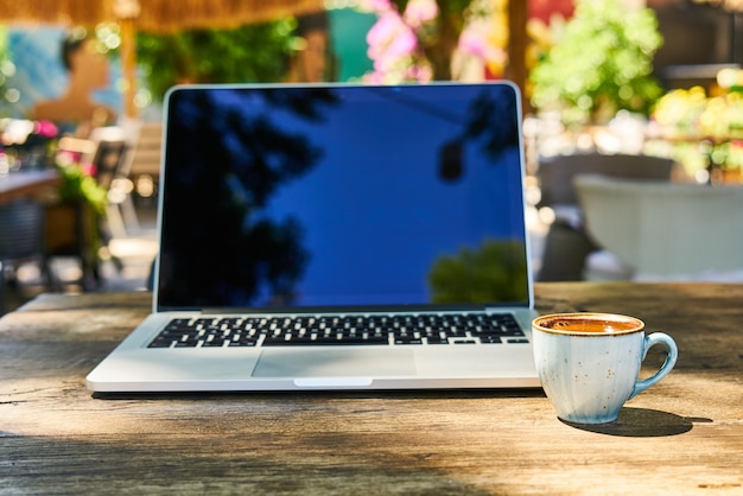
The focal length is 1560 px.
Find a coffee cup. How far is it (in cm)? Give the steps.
Pixel: (595, 362)
Edge pixels: (537, 366), (675, 358)
Span in pixels = sqrt((675 - 537)^2 + (366 - 358)^2) = 138 px
Physical span: about 8.6 cm
Depth = focal length * physical span / span in pixels = 1560 * 8.6 / 138 = 97.2 cm
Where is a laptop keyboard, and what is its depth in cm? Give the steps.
Pixel: (341, 330)
Edge pixels: (152, 341), (519, 330)
Span in pixels = sqrt((519 - 152)^2 + (341 - 330)^2) = 367 px
Physical span: about 27.3 cm
Depth = focal length * physical span / span in pixels = 1560 * 27.3 / 367 = 116.0 cm
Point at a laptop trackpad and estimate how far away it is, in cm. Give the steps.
Pixel: (334, 362)
Edge pixels: (255, 366), (414, 362)
Span in pixels = sqrt((414 - 255)^2 + (366 - 362)^2) = 159 px
Physical span: about 11.0 cm
Depth = focal length * physical span / span in pixels = 1560 * 11.0 / 159 = 107.9 cm
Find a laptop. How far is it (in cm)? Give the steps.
Pixel: (336, 242)
Edge pixels: (154, 274), (521, 210)
Span in pixels = sqrt((521 - 154)^2 + (274 - 210)^2) = 373 px
Physical span: about 29.7 cm
Depth = focal length * physical span / span in pixels = 1560 * 29.7 / 373 = 124.2 cm
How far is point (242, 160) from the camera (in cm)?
126.4
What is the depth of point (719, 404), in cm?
102.3
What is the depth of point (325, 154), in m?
1.26
